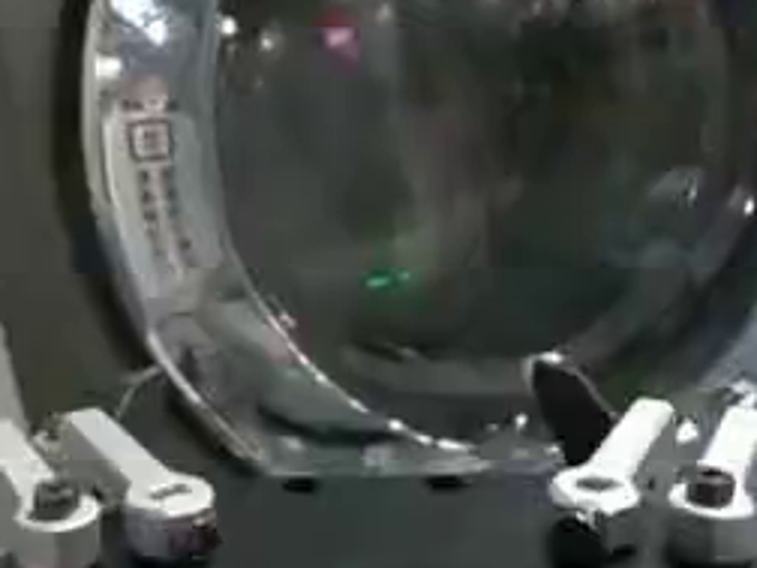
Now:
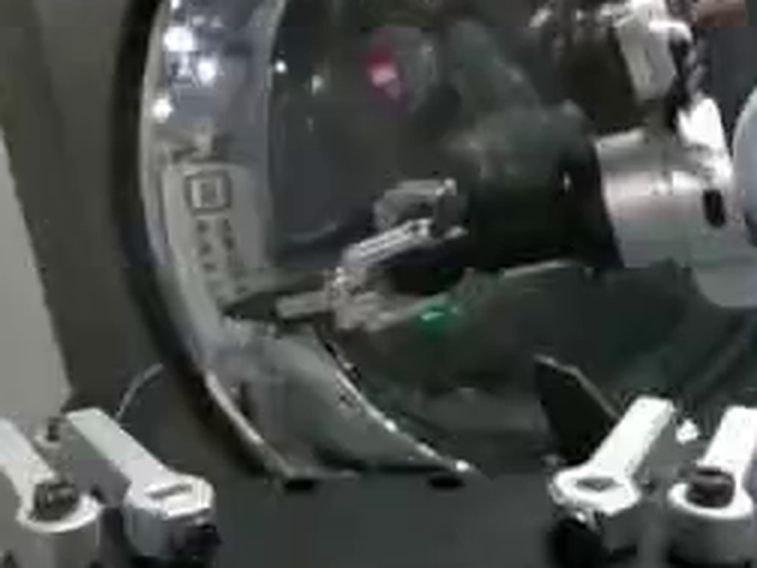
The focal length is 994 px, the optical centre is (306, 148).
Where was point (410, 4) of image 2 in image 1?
out of view
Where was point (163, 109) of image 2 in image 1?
[111, 67]
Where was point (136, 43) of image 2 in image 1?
out of view
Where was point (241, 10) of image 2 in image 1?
out of view
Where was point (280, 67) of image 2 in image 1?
[229, 25]
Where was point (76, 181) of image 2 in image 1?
[15, 130]
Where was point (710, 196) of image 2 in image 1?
moved
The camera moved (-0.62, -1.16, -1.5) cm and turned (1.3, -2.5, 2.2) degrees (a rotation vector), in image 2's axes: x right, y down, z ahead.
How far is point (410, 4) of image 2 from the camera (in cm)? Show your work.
In image 1: out of view, so can't triangulate
Depth by eye ≈ 64.0 cm
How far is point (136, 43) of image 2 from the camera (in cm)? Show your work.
In image 1: out of view, so can't triangulate
Depth by eye ≈ 59.7 cm
